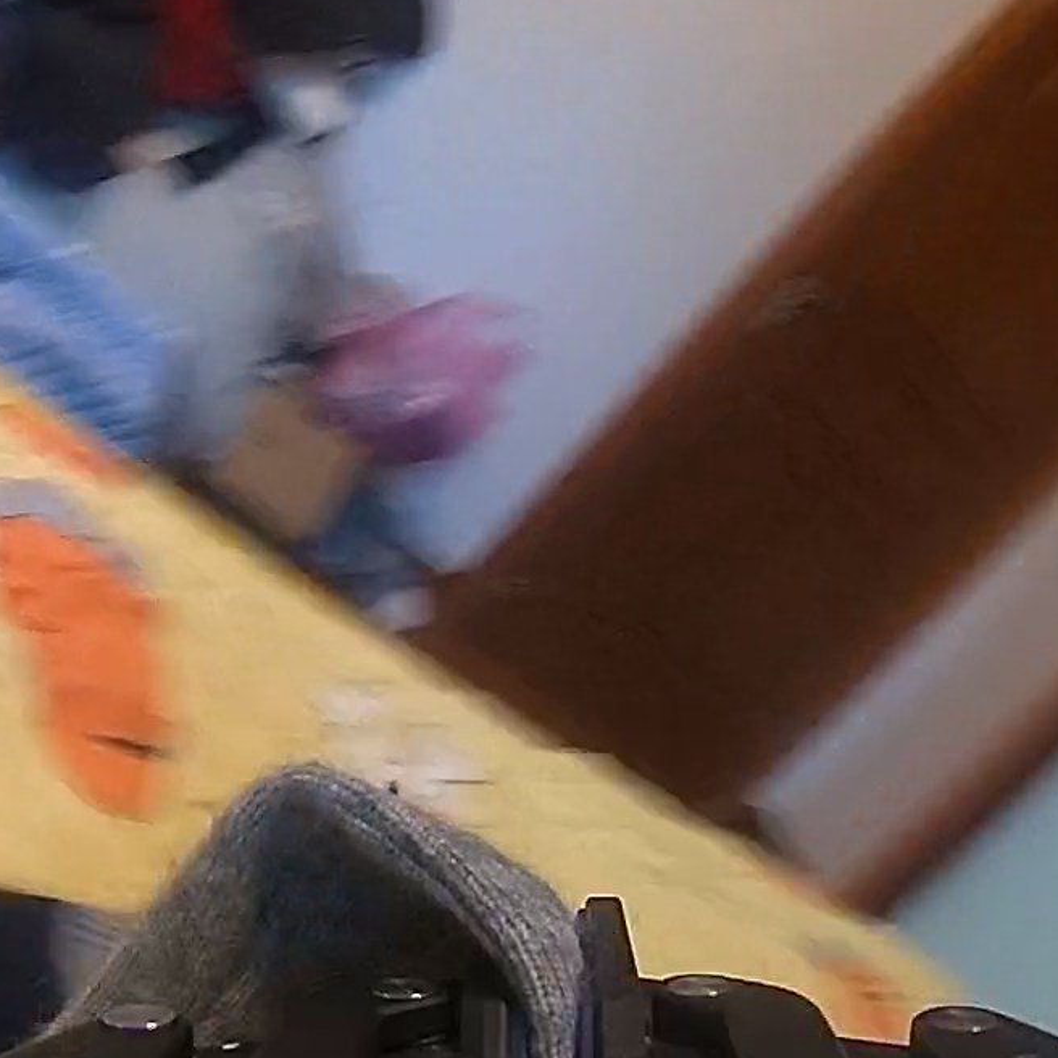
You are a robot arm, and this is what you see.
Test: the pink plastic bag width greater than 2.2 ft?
no
